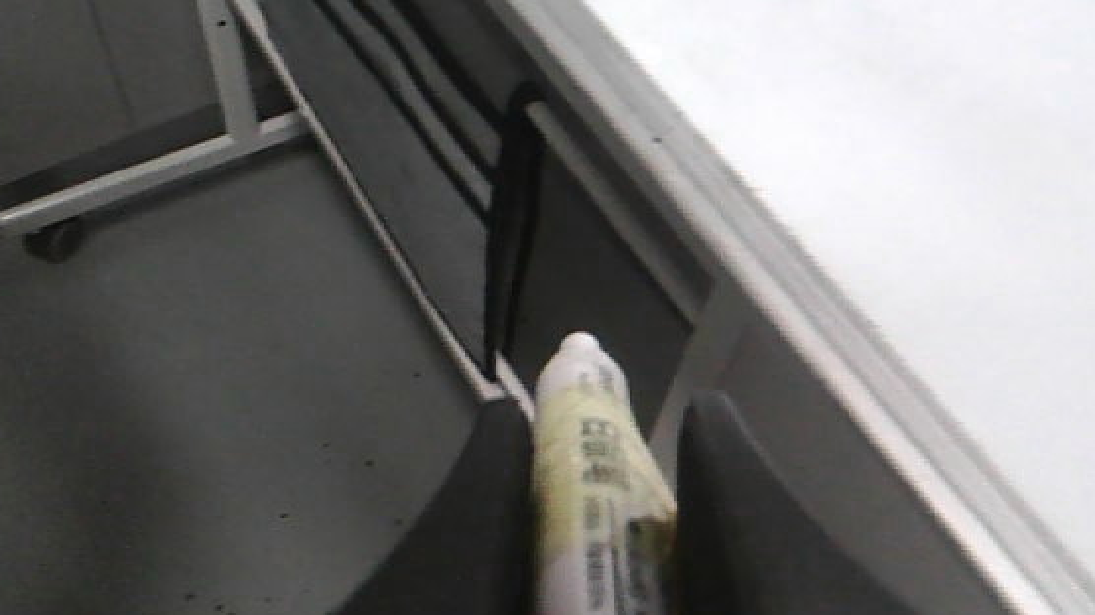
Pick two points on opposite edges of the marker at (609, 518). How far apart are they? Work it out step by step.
Actual span: about 1.3 cm
Endpoints: (534, 518), (674, 518)
Span in the image = 674 - 534 = 140 px
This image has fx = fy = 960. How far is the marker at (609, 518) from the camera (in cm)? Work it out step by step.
Distance = focal length * actual span / span in the image = 960 * 1.3 / 140 = 8.9 cm
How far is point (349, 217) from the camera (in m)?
1.291
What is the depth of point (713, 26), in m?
0.290
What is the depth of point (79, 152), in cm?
115.4
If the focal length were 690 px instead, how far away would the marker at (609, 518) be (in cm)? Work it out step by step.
Distance = focal length * actual span / span in the image = 690 * 1.3 / 140 = 6.4 cm
